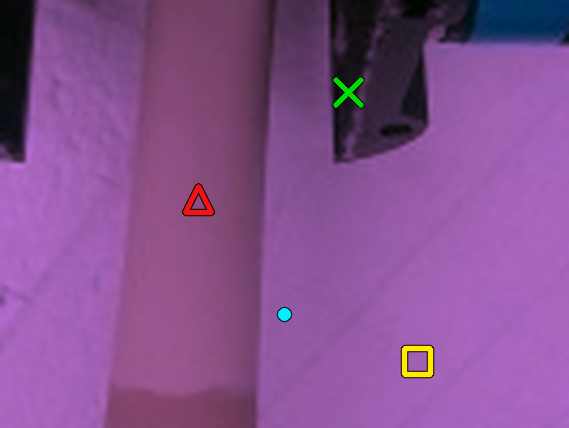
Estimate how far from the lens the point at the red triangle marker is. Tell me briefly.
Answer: Depth: 0.088 m.
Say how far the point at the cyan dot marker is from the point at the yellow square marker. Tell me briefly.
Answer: Around 0.022 m, point to point.
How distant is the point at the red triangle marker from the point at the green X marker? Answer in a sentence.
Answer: I get 0.017 m.
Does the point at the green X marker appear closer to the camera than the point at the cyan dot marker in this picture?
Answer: Yes
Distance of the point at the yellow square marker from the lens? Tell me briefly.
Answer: Close to 0.141 m.
